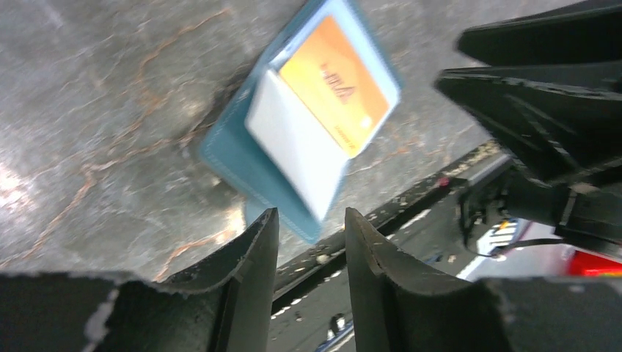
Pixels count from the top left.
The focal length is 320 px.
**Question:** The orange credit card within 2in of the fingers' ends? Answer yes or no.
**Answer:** No.

